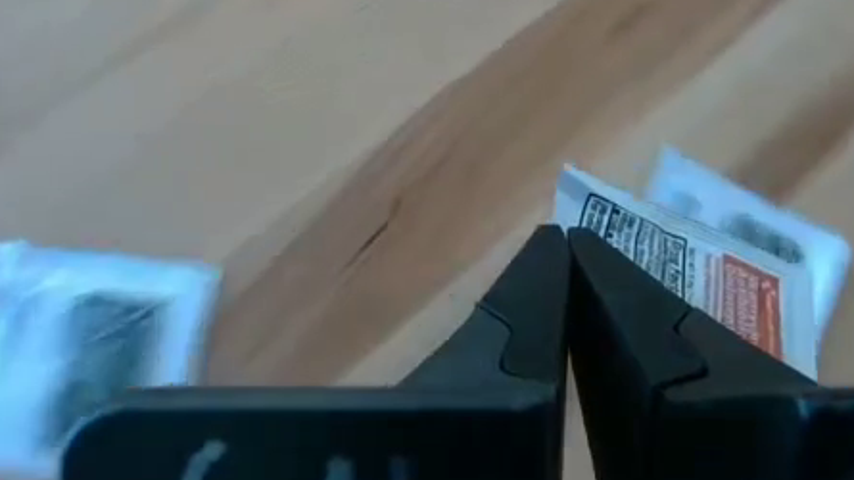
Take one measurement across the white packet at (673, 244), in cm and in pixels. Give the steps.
Actual span ~ 8.2 cm
Edge pixels: (561, 177), (813, 328)
Span in the image = sqrt((813 - 561)**2 + (328 - 177)**2) = 294 px
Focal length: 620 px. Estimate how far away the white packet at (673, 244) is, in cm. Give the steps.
Distance from the camera = focal length * actual span / span in the image = 620 * 8.2 / 294 = 17.3 cm
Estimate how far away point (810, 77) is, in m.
0.20
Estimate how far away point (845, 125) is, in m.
0.20
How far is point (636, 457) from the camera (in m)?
0.07
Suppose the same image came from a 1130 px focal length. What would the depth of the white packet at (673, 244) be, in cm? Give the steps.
Distance from the camera = focal length * actual span / span in the image = 1130 * 8.2 / 294 = 31.5 cm
